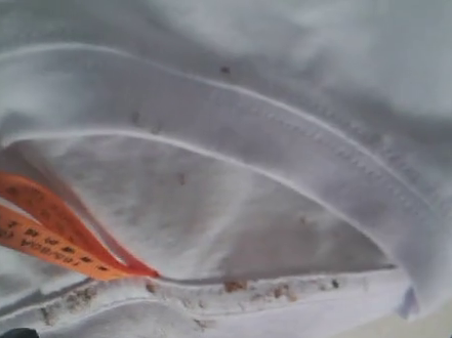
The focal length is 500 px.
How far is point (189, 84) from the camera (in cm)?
11.4
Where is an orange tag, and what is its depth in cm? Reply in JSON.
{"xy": [56, 238], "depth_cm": 11.9}
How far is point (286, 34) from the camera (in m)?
0.119
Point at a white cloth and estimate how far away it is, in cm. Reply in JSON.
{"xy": [351, 158], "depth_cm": 12.4}
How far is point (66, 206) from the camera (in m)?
0.122
